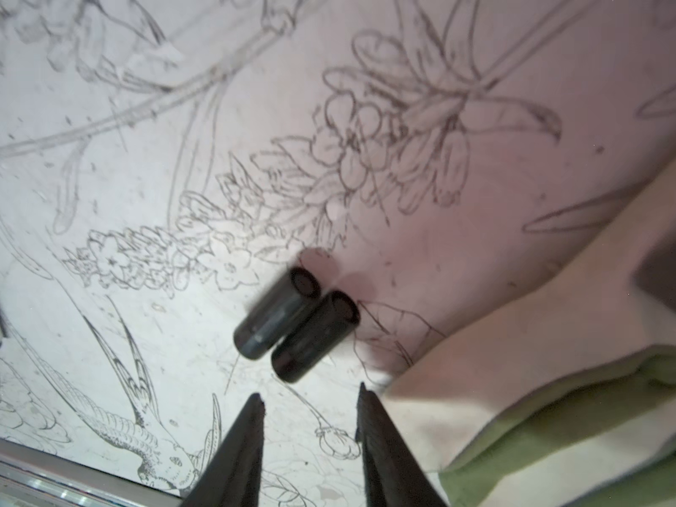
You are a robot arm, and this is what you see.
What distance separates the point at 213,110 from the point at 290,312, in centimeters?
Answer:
5.8cm
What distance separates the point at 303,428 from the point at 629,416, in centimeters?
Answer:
11.0cm
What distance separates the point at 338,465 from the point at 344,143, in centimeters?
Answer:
13.8cm
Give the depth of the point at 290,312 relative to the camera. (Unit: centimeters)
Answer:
8.6cm
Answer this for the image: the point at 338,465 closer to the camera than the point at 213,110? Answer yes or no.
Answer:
no
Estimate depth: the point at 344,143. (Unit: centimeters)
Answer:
7.5cm
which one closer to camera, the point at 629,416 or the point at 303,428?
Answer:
the point at 629,416
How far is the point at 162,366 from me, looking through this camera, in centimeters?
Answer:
12.9cm
